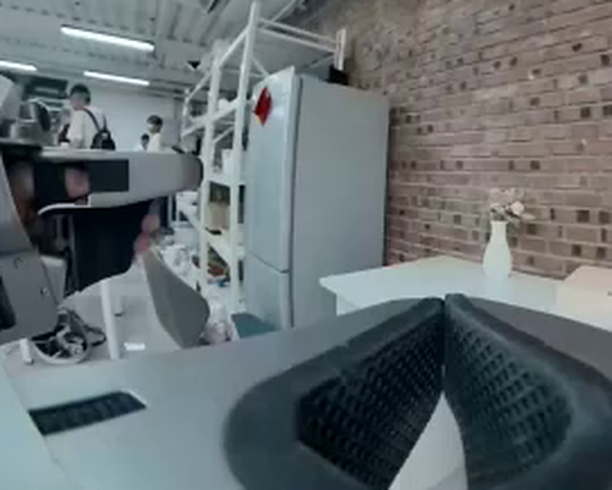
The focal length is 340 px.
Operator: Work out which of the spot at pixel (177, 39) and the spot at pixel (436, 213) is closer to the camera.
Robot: The spot at pixel (436, 213), I think.
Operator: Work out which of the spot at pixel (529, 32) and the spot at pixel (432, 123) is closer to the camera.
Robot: The spot at pixel (529, 32), I think.
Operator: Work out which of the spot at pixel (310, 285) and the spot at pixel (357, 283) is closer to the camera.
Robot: The spot at pixel (357, 283), I think.
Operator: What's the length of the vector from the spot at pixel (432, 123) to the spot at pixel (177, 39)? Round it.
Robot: About 5.1 meters, straight-line.
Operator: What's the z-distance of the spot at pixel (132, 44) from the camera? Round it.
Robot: 4.4 meters, roughly.
